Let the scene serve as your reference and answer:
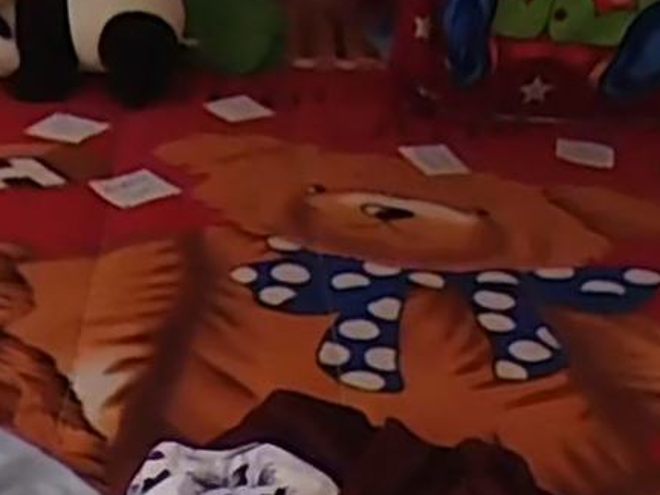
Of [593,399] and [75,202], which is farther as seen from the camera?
[75,202]

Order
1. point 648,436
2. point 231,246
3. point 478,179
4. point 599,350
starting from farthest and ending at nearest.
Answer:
point 478,179, point 231,246, point 599,350, point 648,436

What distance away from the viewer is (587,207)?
1.312 metres

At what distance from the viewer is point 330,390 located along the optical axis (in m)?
0.932

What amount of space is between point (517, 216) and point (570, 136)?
283 mm

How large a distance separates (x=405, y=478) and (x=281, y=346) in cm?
30.0

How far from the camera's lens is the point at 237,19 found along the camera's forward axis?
5.042 ft

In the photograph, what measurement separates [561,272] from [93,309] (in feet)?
1.649

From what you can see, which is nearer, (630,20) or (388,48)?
(630,20)

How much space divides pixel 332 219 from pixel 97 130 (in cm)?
33.5

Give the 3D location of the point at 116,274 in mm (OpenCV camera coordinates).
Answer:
(-204, 26, 1037)

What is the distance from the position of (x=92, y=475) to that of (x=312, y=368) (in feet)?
0.760

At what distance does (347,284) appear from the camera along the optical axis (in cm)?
109.3

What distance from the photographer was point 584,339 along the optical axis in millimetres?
1036

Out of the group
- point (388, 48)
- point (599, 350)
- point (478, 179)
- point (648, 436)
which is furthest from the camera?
point (388, 48)

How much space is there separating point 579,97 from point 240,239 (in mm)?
600

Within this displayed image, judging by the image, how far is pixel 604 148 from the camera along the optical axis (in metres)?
1.491

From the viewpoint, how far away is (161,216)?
1.210 m

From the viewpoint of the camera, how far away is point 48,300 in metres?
1.030

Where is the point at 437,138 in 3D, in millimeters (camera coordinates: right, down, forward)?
(147, -148, 1458)

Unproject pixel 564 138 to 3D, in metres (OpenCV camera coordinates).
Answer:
(0.327, -0.152, 1.486)

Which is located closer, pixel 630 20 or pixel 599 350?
pixel 599 350

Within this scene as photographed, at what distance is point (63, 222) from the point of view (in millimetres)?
1202
